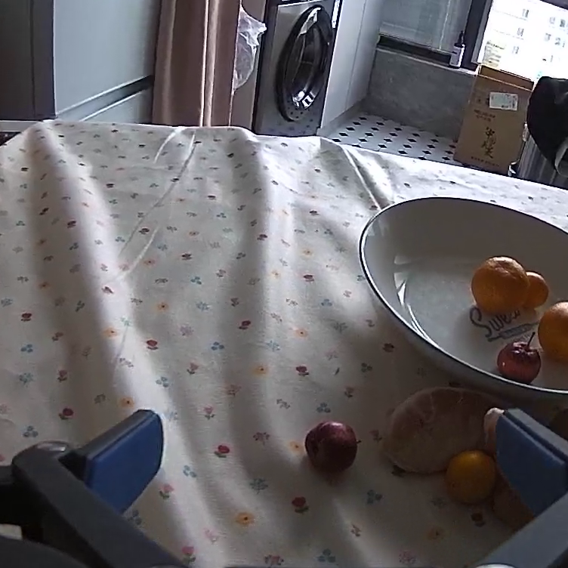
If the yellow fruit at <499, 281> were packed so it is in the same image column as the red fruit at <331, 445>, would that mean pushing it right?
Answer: No
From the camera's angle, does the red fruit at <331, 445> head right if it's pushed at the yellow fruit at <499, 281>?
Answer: Yes
